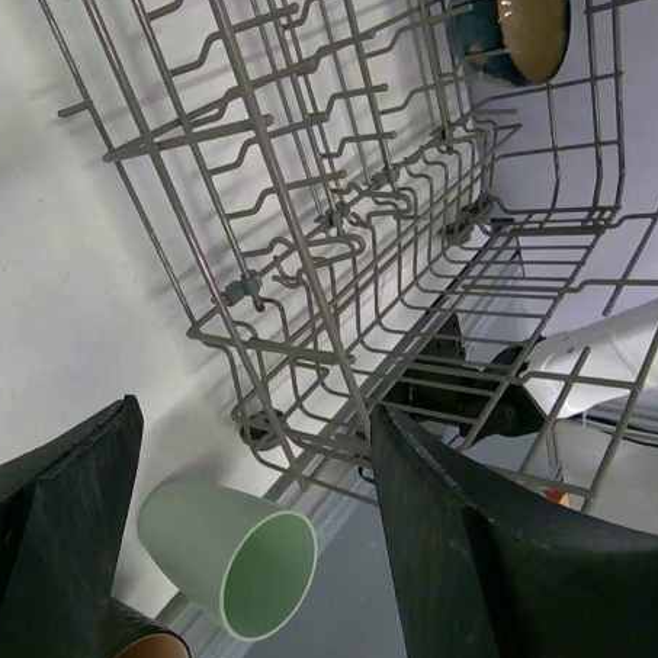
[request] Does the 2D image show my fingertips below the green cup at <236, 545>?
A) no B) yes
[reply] A)
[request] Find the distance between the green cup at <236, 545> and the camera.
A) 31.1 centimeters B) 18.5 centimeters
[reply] A)
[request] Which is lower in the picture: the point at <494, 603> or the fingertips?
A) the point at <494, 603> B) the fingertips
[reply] A)
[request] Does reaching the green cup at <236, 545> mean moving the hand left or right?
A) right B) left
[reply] B)
